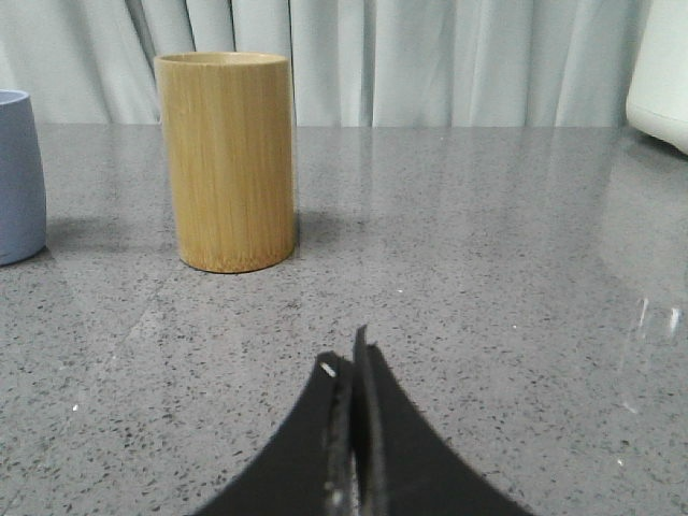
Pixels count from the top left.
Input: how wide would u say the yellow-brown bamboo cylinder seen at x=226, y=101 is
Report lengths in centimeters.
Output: 7.7 cm
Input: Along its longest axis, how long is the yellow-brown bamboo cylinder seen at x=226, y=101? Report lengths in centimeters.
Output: 14.9 cm
